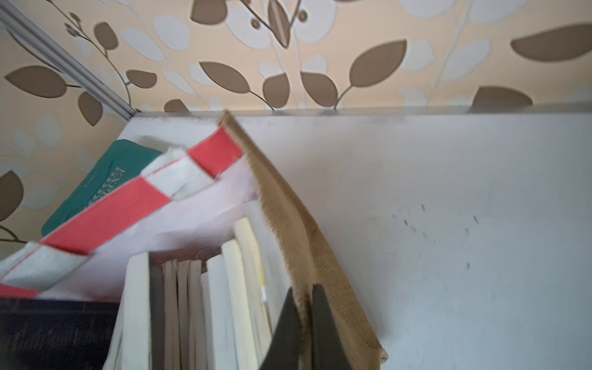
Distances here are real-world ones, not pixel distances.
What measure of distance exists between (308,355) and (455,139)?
1.432 feet

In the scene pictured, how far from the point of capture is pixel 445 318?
27.2 centimetres

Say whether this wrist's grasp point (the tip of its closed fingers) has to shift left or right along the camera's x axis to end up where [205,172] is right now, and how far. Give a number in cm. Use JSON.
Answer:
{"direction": "left", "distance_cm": 7.8}

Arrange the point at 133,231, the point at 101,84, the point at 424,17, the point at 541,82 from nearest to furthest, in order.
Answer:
1. the point at 133,231
2. the point at 424,17
3. the point at 541,82
4. the point at 101,84

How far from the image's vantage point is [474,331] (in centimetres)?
25.9

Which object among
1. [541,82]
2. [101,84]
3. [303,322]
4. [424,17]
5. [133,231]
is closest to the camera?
[303,322]

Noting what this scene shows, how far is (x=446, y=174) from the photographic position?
0.35 meters

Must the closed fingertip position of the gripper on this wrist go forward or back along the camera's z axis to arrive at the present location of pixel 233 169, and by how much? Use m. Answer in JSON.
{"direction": "forward", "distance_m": 0.074}

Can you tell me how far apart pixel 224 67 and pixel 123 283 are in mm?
418

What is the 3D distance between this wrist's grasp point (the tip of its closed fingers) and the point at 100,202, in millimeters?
175

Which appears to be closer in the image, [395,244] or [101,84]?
[395,244]

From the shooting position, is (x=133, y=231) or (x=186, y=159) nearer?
(x=186, y=159)

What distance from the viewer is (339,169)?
1.349 ft

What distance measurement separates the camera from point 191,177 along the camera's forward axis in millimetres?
168

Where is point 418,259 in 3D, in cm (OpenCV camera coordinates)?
(17.5, 10.8, 30.8)

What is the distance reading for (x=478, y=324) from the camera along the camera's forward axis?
262 mm

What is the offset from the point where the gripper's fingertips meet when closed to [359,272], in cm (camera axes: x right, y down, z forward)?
(8.9, 8.0, 22.4)

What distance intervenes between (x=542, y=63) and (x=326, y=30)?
1.136 feet

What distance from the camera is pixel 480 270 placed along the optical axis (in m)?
0.28

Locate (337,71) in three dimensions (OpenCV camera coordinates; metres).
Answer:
(0.072, -0.204, 0.412)

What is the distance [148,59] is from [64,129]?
1.079 ft

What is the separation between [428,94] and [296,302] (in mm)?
464

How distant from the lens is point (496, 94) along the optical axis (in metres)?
0.38

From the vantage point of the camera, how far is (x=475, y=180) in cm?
33.9

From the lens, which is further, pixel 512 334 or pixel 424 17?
pixel 424 17

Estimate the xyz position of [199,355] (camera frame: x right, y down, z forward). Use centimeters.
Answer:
(-10.0, 16.1, 20.5)

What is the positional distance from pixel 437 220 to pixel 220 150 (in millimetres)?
333
